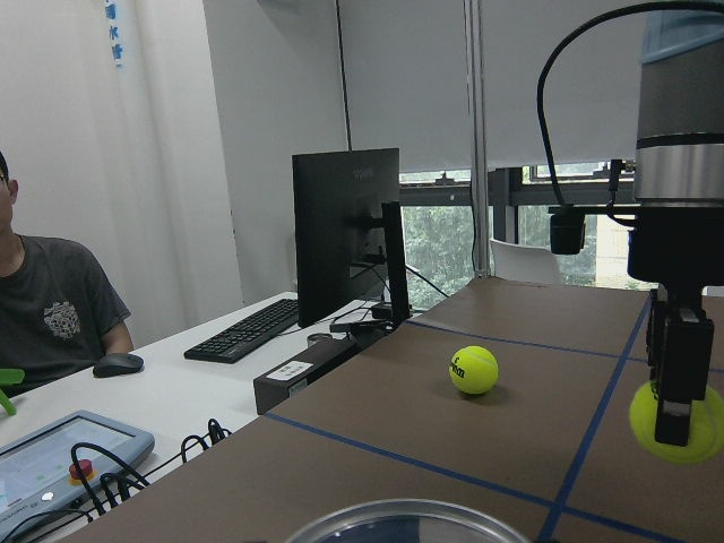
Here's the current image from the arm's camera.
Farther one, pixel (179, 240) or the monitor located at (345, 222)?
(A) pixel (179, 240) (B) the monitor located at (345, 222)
(A) pixel (179, 240)

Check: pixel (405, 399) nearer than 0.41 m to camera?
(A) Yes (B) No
(B) No

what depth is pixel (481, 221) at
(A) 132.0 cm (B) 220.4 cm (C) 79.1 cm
(A) 132.0 cm

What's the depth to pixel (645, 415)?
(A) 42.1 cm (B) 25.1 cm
(A) 42.1 cm

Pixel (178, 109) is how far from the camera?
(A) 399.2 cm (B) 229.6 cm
(B) 229.6 cm

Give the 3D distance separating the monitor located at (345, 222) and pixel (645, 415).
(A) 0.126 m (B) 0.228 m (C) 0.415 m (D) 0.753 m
(D) 0.753 m

